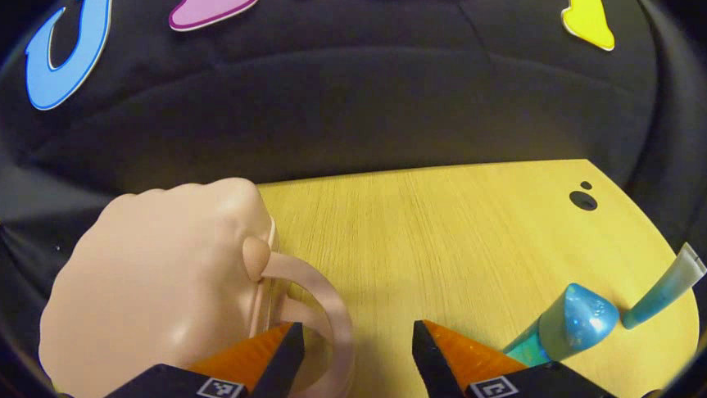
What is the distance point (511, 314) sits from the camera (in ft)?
0.65

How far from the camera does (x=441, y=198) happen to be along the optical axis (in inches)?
13.53

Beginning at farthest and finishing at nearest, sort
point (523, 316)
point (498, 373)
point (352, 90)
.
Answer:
point (352, 90) > point (523, 316) > point (498, 373)

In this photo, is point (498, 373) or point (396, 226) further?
point (396, 226)

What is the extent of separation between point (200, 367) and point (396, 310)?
0.19 meters

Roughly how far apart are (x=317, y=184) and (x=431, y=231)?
192 millimetres

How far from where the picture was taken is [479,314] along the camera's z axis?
0.21 meters

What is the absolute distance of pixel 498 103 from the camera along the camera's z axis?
12.47 inches

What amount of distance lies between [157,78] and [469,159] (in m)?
0.50

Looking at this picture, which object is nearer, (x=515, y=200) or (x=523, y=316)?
(x=523, y=316)

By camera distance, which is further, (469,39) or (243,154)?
(243,154)

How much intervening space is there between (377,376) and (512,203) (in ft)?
0.99

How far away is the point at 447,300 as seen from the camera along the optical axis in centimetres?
22.5

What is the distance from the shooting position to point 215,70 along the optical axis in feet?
0.90

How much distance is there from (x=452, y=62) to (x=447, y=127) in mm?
108

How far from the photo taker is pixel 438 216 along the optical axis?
0.32m

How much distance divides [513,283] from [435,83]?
28.7 cm

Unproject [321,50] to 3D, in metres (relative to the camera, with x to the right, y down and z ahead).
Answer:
(-0.040, -0.206, 0.271)

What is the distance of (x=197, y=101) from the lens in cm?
30.5

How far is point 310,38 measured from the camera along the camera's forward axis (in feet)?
0.85

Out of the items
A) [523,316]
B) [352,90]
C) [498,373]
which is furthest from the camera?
[352,90]

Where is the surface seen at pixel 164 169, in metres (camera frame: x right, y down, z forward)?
(-0.351, -0.066, 0.392)

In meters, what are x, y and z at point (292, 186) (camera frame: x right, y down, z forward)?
(-0.096, -0.023, 0.407)
